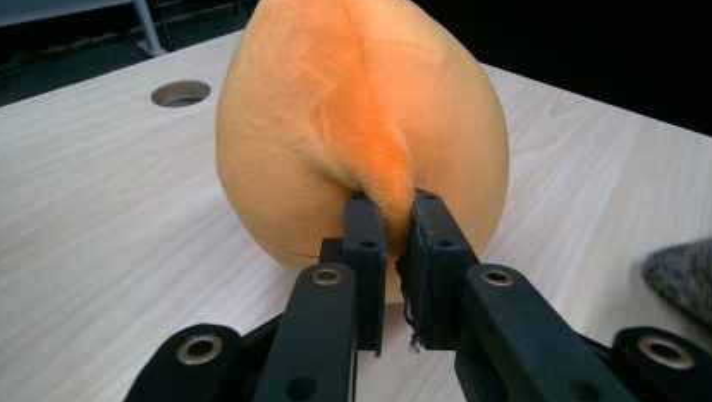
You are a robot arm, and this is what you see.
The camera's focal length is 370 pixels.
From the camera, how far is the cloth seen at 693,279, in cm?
17.6 cm

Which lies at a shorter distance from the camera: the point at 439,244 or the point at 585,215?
The point at 439,244

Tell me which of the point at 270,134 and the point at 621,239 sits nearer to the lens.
The point at 270,134

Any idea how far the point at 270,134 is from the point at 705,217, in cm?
29.1 cm

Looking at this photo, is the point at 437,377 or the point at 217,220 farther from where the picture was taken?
The point at 217,220

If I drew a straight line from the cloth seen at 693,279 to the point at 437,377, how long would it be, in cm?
13.3 cm

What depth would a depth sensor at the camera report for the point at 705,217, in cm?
24.2 cm

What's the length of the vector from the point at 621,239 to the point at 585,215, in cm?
2.4 cm

